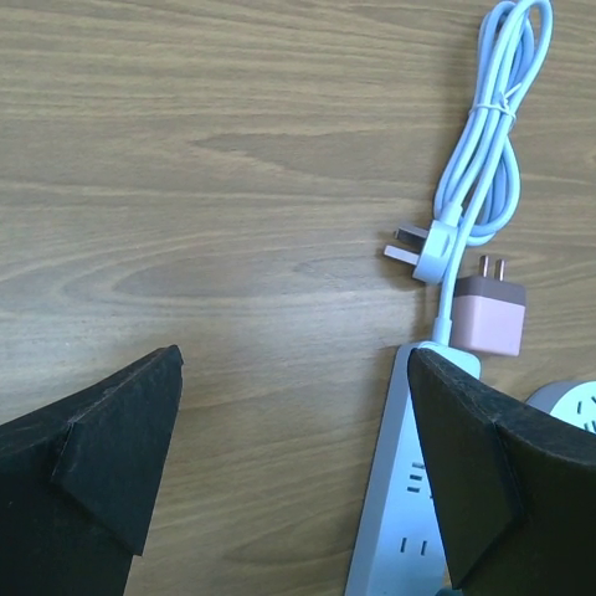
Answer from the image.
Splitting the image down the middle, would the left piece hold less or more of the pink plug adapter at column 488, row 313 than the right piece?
Less
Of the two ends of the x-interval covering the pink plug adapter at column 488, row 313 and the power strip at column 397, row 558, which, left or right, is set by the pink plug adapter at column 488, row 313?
Right
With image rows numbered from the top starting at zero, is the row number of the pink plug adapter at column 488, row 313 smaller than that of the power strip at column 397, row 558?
Yes
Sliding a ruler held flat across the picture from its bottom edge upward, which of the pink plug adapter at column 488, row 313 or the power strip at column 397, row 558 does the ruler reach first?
The power strip
